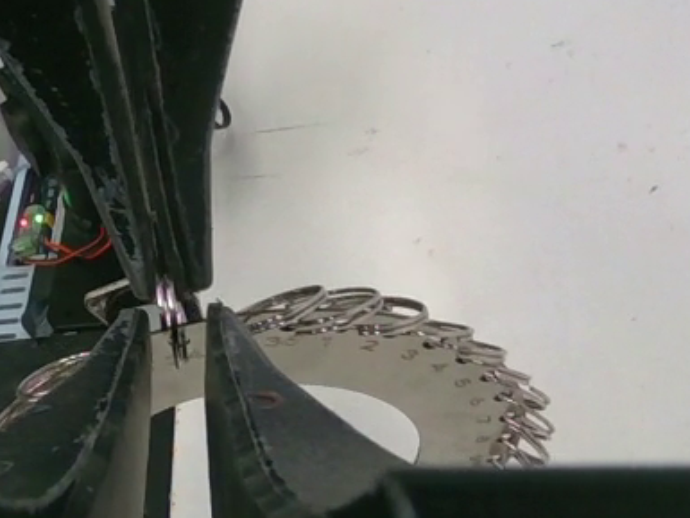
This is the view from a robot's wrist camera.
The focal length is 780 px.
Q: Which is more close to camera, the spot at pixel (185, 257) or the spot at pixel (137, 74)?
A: the spot at pixel (137, 74)
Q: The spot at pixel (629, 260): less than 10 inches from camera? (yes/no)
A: no
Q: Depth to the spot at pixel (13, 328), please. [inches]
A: 17.7 inches
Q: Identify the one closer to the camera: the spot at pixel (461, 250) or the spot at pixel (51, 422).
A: the spot at pixel (51, 422)
